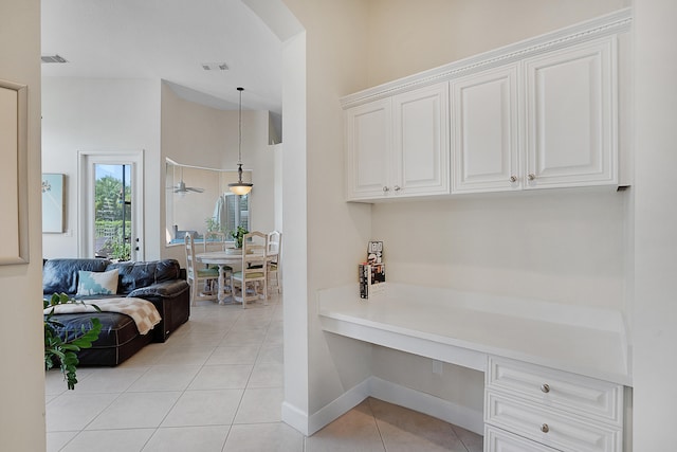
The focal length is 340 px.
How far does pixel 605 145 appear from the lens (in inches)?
57.7

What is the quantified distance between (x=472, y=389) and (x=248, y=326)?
9.99 feet

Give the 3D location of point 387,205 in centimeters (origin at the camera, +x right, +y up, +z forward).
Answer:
(38, 16, 261)

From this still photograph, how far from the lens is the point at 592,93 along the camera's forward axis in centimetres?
149

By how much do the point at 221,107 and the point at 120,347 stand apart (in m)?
5.20

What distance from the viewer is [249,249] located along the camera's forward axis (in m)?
5.61

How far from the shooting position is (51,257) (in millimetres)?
5426

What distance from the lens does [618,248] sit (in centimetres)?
171

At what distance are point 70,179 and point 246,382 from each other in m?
4.84

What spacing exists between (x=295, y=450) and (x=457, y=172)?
1.88 meters

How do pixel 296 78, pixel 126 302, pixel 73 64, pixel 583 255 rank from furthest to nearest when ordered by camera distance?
1. pixel 73 64
2. pixel 126 302
3. pixel 296 78
4. pixel 583 255

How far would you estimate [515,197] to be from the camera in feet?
6.64

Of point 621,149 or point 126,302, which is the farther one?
point 126,302

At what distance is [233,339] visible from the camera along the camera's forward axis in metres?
3.93

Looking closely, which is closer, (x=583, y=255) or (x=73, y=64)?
(x=583, y=255)

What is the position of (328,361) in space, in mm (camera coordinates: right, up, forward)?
(-69, -924, 2307)

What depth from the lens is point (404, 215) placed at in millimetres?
2523

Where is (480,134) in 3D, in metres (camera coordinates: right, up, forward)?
(0.77, 0.49, 1.82)

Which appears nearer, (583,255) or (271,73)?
(583,255)

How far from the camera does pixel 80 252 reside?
17.9ft

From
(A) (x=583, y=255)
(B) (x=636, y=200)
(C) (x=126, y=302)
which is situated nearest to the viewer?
(B) (x=636, y=200)

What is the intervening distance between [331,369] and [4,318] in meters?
1.78

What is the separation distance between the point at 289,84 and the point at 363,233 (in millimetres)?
1189
